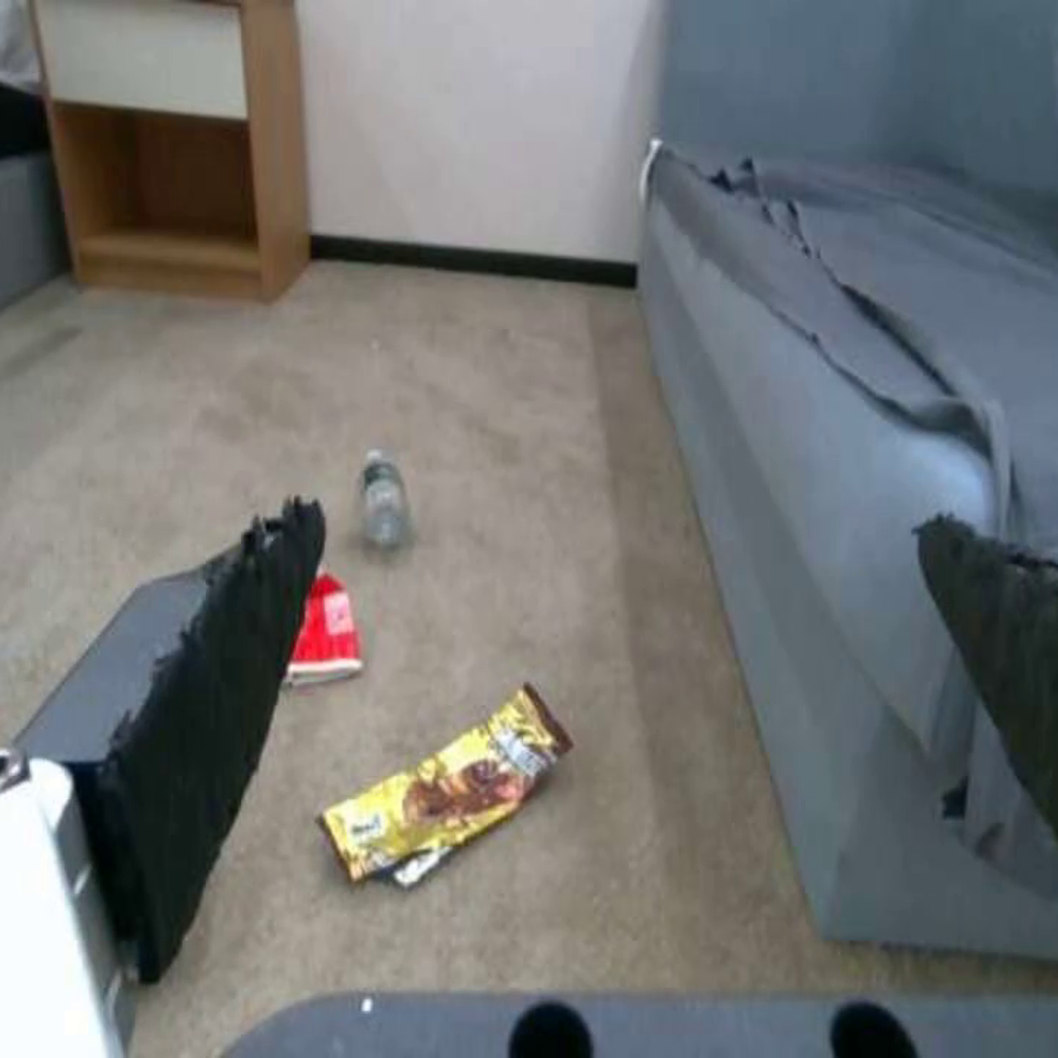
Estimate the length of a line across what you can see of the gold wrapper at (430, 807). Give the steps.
Physical size ≈ 19.7 cm
Edges: (342, 863), (560, 727)
Size in the image = √((560 − 342)² + (863 − 727)²) = 257 px
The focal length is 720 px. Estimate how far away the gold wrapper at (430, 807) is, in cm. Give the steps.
Depth = focal length × physical size ÷ size in the image = 720 × 19.7 ÷ 257 = 55.2 cm
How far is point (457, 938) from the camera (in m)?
0.509
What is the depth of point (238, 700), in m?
0.085
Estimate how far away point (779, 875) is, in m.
0.568
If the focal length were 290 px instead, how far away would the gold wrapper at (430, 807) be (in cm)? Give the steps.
Depth = focal length × physical size ÷ size in the image = 290 × 19.7 ÷ 257 = 22.2 cm
